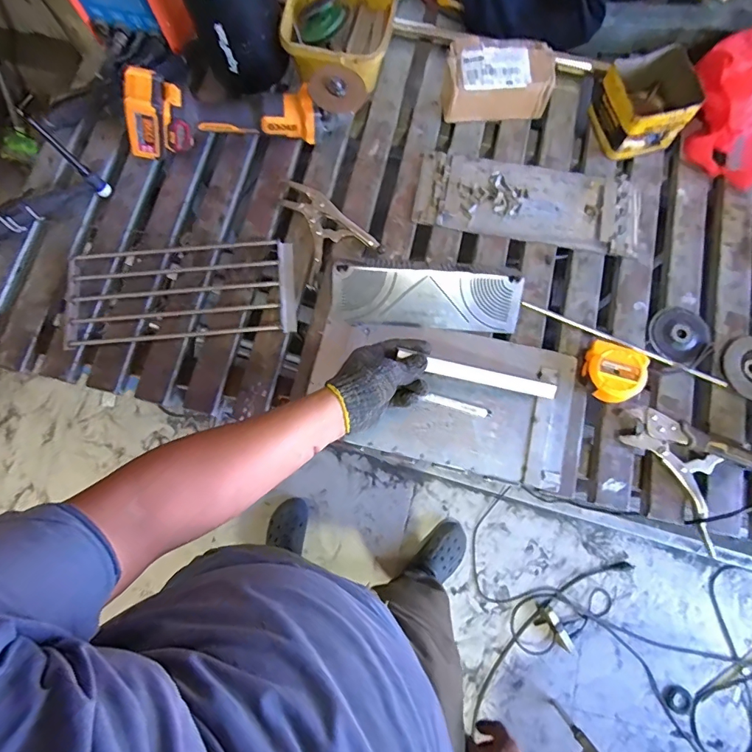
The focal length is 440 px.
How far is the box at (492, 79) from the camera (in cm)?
72.9
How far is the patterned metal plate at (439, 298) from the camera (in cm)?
65.8
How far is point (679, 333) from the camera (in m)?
0.658
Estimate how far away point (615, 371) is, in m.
0.614
